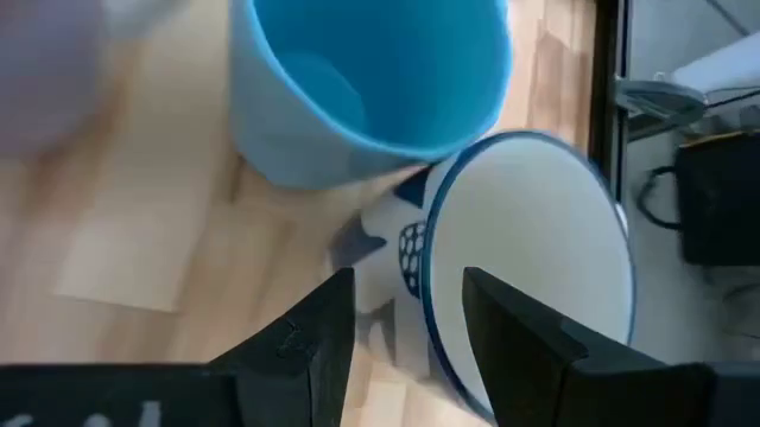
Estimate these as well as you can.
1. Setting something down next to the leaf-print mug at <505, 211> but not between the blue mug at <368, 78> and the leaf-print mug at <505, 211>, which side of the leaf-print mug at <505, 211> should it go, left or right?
Right.
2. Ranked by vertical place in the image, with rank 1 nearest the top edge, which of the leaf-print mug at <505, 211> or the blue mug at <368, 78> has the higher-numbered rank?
The leaf-print mug.
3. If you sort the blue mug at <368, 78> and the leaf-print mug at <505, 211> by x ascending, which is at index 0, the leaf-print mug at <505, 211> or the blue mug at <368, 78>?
The blue mug.
